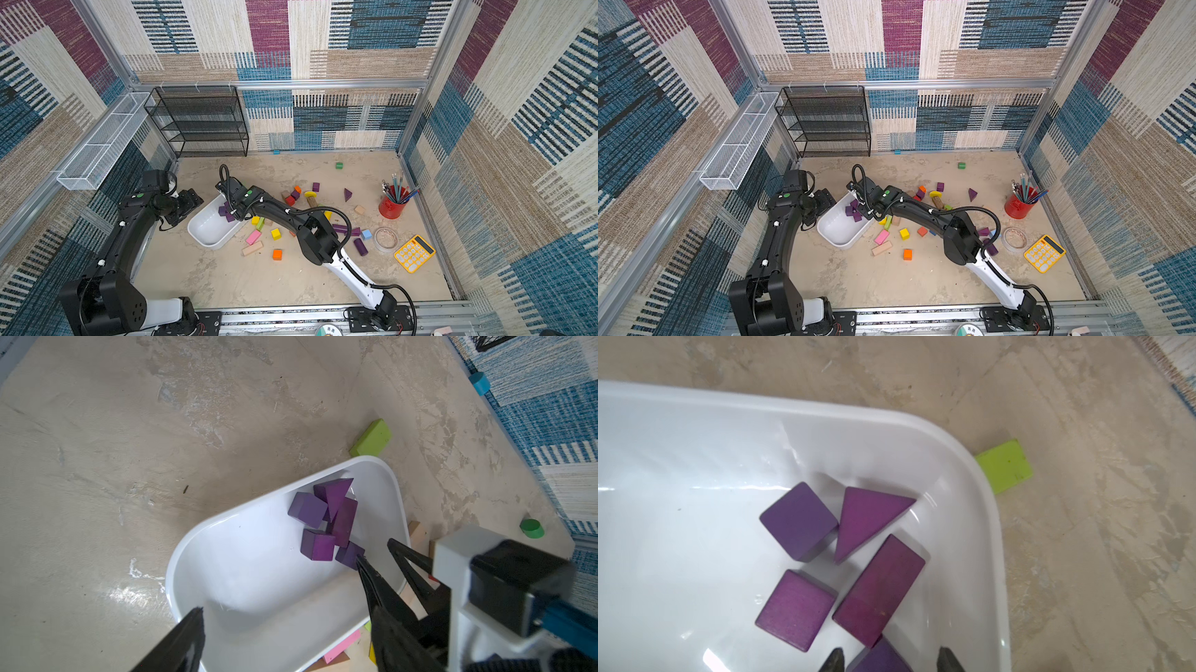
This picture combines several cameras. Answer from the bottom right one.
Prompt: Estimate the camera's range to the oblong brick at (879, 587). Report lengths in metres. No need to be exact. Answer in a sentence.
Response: Along the camera's viewing axis, the oblong brick at (879, 587) is 0.14 m out.

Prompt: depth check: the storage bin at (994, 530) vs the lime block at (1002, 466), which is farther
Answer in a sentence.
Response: Seen from the camera, of the storage bin at (994, 530) and the lime block at (1002, 466) the further one is the lime block.

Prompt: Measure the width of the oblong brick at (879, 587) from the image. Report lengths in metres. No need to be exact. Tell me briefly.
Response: The oblong brick at (879, 587) measures 0.03 m across.

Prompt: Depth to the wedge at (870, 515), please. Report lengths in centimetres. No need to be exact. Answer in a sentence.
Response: The wedge at (870, 515) lies at roughly 13 cm from the camera.

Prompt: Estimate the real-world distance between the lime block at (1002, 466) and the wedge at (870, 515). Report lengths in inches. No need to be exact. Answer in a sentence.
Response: The wedge at (870, 515) lies at a distance from the lime block at (1002, 466) of about 4 in.

